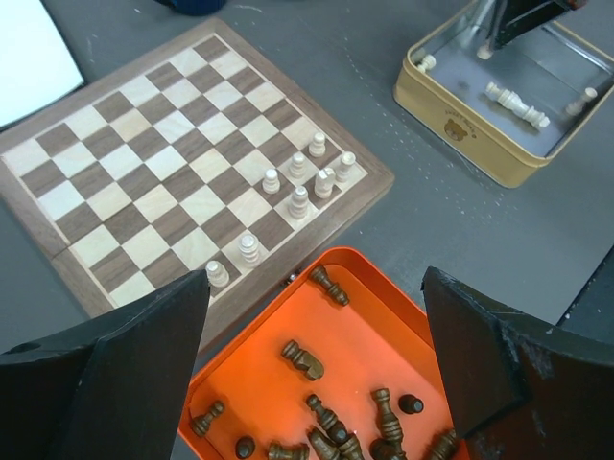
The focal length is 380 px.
Since the board at pixel 132,179 won't move, the orange tray at pixel 371,344 must go to the left in the image to meet it.
the on-screen vertical direction for getting the board at pixel 132,179 to the orange tray at pixel 371,344 is down
In image terms, the vertical direction the pale pawn at pixel 348,158 must move to reach the orange tray at pixel 371,344 is down.
If the pale pawn at pixel 348,158 were picked up and set down at the board at pixel 132,179, it would have traveled across the image to the left.
